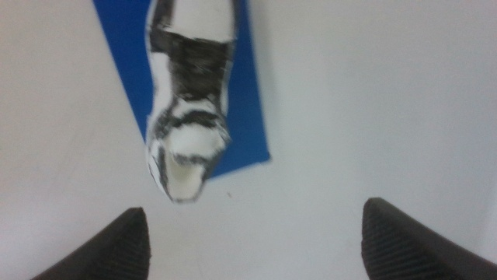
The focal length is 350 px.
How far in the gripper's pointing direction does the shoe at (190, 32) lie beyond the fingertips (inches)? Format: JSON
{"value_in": 4.6}
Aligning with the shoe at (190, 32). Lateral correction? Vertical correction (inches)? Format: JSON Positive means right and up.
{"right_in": -1.5, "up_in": 2.1}
